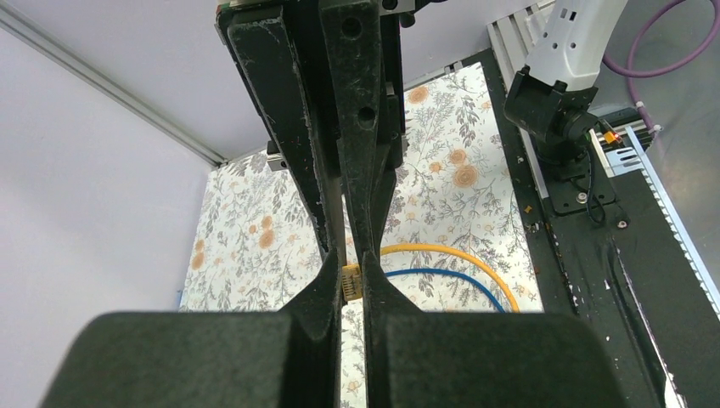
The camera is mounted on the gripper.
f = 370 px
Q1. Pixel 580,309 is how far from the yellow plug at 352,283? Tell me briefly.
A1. Looks like 40.6 cm.

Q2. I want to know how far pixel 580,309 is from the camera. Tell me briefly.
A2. 42.0 cm.

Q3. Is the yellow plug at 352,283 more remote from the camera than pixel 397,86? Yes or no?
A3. No

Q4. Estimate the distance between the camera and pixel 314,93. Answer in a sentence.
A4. It's about 14.9 cm away.

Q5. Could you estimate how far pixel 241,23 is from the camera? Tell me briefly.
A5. 12.8 cm.

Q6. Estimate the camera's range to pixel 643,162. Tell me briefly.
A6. 45.3 cm.

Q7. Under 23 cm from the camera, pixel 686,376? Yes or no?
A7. No

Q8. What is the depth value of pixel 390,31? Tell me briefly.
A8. 15.5 cm, roughly.

